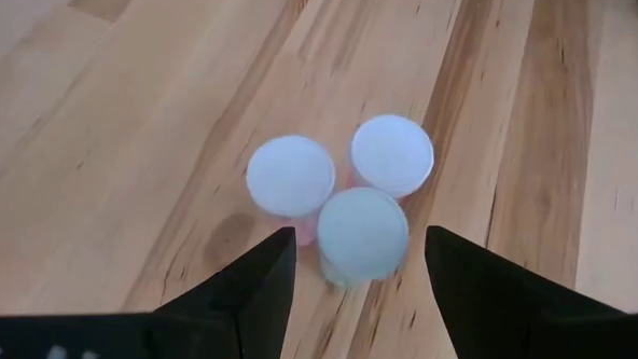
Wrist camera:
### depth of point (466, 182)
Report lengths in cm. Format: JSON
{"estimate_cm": 16.8}

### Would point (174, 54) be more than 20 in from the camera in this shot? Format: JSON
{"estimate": false}

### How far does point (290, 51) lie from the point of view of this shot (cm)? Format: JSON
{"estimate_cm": 19.5}

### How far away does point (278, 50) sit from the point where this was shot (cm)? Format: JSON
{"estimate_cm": 19.5}

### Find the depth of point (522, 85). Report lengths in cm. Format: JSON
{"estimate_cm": 19.0}

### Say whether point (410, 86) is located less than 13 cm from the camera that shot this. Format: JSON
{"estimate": false}

